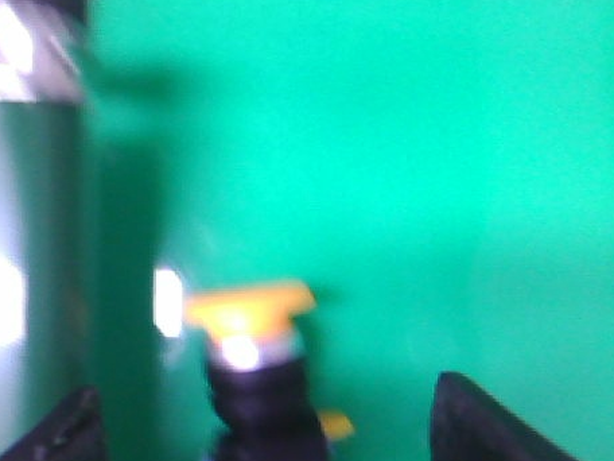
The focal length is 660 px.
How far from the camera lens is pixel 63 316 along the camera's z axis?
0.144 metres

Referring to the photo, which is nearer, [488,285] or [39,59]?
[39,59]

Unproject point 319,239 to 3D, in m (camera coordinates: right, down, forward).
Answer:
(0.004, 0.003, 0.211)

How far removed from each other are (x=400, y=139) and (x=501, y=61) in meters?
0.041

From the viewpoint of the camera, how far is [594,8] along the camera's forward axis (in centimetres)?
22.4

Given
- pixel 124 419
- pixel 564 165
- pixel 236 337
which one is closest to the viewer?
pixel 236 337

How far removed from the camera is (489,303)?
21.4 cm

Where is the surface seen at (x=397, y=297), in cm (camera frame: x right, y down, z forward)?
(2.9, 2.1, 21.2)

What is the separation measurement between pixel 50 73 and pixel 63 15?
0.014 meters

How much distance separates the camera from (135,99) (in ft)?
0.679

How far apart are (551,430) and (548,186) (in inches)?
3.02

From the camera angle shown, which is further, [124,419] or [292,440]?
[124,419]

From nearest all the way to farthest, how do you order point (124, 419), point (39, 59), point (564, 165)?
1. point (39, 59)
2. point (124, 419)
3. point (564, 165)

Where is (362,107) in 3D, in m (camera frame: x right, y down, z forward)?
(0.018, -0.039, 0.215)

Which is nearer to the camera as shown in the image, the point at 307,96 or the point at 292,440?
the point at 292,440

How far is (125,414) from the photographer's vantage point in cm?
19.9

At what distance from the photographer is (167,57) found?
0.686ft

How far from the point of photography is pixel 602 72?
223 mm

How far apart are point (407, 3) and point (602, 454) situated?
15.5 cm

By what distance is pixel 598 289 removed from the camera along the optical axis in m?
0.218

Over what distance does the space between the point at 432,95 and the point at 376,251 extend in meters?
0.053

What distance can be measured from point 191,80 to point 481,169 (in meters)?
0.096

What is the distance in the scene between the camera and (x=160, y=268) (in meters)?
0.204
